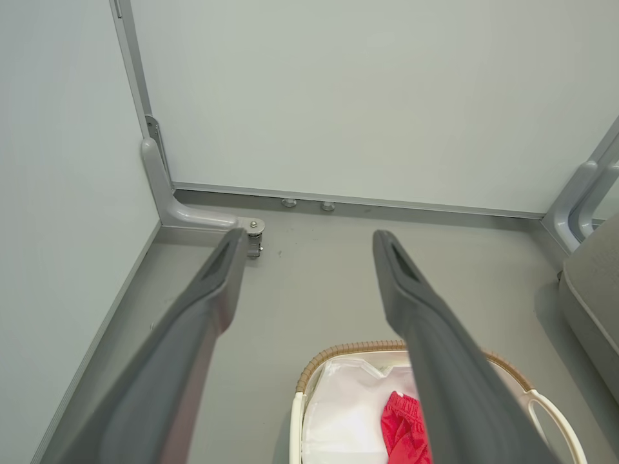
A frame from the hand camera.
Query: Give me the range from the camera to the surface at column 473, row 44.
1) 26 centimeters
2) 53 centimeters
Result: 2)
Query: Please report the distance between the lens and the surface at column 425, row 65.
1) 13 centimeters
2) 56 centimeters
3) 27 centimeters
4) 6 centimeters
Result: 2)
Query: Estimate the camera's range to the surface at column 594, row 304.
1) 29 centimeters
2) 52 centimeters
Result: 2)
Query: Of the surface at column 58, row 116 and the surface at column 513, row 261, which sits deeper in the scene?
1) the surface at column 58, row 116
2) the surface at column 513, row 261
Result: 2)
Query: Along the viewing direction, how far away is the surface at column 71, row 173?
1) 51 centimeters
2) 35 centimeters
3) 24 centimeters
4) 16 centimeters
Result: 2)
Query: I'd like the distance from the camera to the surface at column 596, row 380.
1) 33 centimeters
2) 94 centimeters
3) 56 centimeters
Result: 3)
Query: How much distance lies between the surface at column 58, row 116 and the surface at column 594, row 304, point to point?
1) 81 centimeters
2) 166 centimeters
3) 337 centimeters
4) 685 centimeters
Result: 1)
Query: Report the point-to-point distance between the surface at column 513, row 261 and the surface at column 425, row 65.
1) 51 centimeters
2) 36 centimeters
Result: 1)
